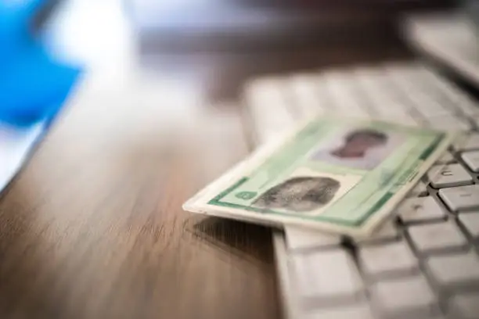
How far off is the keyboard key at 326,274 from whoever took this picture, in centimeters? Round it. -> About 26 centimeters
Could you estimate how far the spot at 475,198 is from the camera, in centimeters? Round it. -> About 29 centimeters
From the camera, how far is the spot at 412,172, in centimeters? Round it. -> About 31 centimeters
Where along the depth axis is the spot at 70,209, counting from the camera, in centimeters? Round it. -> About 31 centimeters
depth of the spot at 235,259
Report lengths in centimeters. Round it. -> About 28 centimeters
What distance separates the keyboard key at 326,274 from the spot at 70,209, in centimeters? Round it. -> About 10 centimeters
